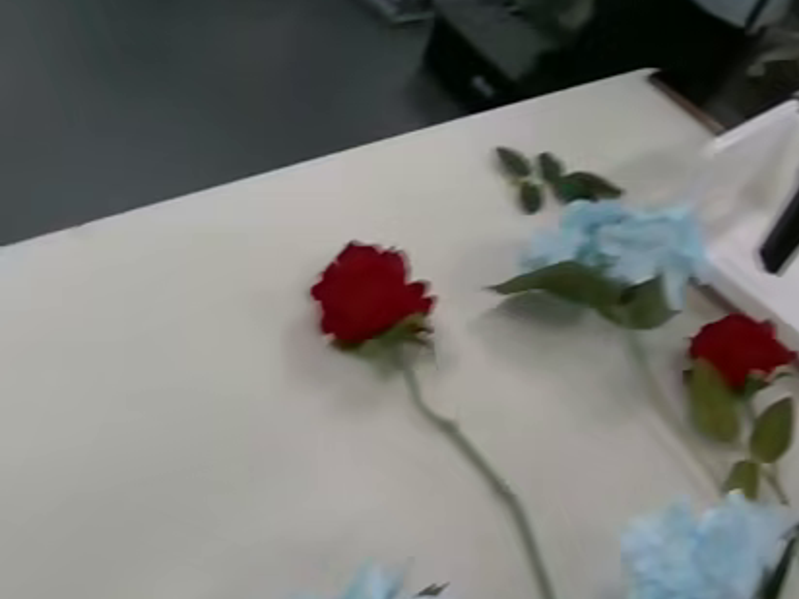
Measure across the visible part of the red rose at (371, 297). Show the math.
Actual span ≈ 6.3 cm
Endpoints: (361, 245), (379, 334)
Apparent span = √((379 - 361)² + (334 - 245)²) = 91 px
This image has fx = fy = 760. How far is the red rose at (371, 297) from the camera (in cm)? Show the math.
Distance = focal length × actual span / apparent span = 760 × 6.3 / 91 = 52.6 cm
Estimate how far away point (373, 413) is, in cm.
52.8
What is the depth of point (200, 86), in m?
1.98
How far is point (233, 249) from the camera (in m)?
0.58
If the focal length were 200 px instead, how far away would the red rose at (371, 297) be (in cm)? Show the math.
Distance = focal length × actual span / apparent span = 200 × 6.3 / 91 = 13.8 cm
